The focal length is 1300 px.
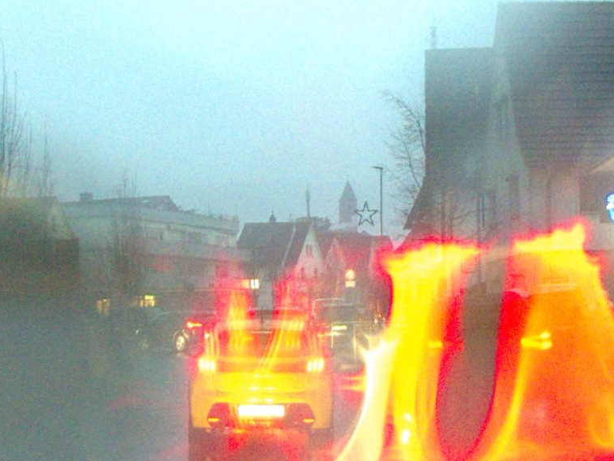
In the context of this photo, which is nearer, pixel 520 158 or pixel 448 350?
pixel 448 350

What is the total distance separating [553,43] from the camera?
126ft

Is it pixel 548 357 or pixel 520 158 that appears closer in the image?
pixel 548 357

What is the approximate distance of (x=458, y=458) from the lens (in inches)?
545

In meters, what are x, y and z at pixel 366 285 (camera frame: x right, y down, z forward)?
(3.53, 3.11, 77.63)

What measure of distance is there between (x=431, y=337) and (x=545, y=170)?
742 inches

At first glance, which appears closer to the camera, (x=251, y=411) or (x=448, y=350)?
(x=251, y=411)

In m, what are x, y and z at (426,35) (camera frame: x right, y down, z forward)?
(2.08, -3.23, 23.03)

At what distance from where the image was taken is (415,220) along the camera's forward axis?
22711 mm

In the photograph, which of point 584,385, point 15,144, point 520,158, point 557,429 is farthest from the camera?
point 520,158

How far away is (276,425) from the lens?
14.4m

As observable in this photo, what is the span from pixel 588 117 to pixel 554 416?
20126mm

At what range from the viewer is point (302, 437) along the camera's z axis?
47.3ft

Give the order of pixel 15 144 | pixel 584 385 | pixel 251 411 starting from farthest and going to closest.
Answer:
pixel 15 144 > pixel 584 385 > pixel 251 411

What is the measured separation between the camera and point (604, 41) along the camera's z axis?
126 ft

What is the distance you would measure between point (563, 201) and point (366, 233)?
42.6 m

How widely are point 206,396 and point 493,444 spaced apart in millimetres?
3288

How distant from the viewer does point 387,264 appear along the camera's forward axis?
77534 mm

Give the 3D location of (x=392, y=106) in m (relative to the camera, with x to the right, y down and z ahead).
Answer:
(1.47, -2.04, 22.84)

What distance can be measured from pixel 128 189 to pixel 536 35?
29.6 m

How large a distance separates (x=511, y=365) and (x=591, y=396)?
1.78 meters

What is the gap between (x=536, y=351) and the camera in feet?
56.3

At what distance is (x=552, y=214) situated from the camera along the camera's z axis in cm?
3520
